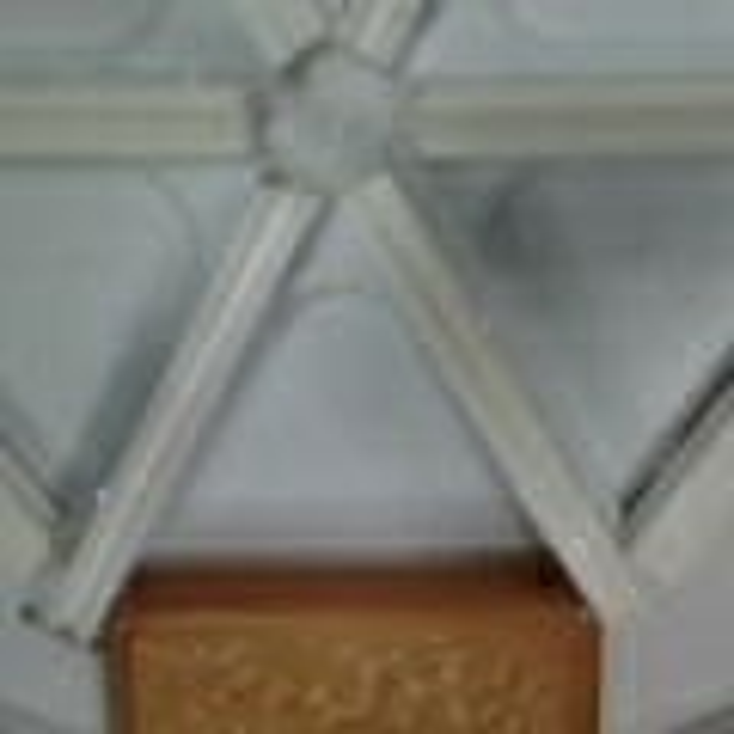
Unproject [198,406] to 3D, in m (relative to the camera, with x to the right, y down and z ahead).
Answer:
(-0.028, 0.002, 0.130)

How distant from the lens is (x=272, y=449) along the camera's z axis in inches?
6.09

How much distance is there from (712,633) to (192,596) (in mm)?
92

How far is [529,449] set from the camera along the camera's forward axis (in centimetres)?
13.4

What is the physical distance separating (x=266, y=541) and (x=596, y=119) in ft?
0.291

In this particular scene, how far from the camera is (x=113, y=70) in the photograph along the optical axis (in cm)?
12.4

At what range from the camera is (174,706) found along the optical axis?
0.510 feet

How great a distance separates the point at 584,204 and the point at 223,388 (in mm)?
63

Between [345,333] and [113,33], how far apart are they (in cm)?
5.3

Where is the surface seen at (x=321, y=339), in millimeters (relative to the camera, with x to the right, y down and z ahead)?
(-12, -9, 147)

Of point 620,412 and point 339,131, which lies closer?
point 339,131

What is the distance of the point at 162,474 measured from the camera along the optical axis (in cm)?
13.4

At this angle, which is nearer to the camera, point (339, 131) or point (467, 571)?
point (339, 131)

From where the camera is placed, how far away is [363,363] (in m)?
0.149

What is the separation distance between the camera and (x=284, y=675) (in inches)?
6.07

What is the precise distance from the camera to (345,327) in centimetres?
14.6
